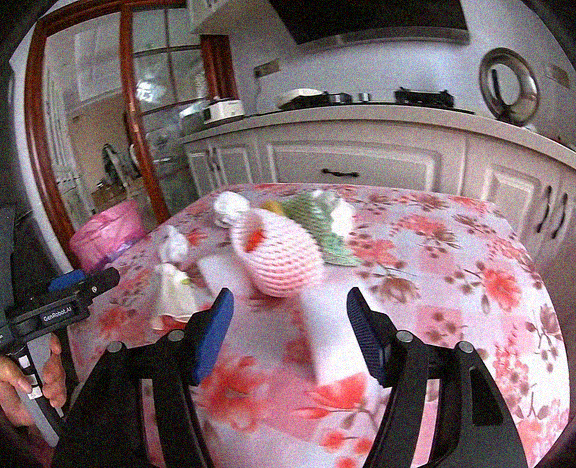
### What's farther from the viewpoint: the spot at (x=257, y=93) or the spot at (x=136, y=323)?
That would be the spot at (x=257, y=93).

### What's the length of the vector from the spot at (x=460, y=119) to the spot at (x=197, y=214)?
About 652 mm apart.

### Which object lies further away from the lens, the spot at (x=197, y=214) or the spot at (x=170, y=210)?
That would be the spot at (x=170, y=210).

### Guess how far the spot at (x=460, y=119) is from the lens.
The spot at (x=460, y=119) sits about 319 mm away.

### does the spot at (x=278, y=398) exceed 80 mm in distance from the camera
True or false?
true

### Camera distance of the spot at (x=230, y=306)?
The camera is 115 mm from the spot at (x=230, y=306).

